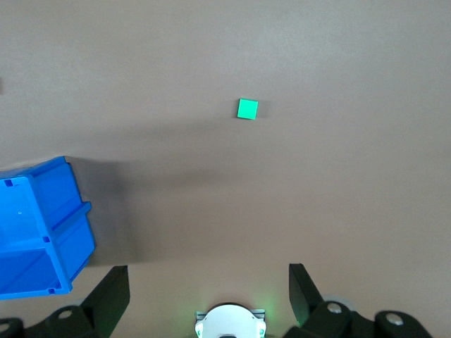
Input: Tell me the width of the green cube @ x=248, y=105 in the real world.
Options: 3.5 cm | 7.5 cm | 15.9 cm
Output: 3.5 cm
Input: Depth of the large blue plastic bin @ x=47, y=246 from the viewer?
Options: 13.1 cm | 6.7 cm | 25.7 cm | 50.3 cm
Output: 50.3 cm
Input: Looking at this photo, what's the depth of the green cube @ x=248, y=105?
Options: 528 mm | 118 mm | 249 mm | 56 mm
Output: 528 mm
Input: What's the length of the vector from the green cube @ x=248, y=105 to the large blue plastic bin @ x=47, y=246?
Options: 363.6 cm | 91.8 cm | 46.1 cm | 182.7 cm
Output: 46.1 cm
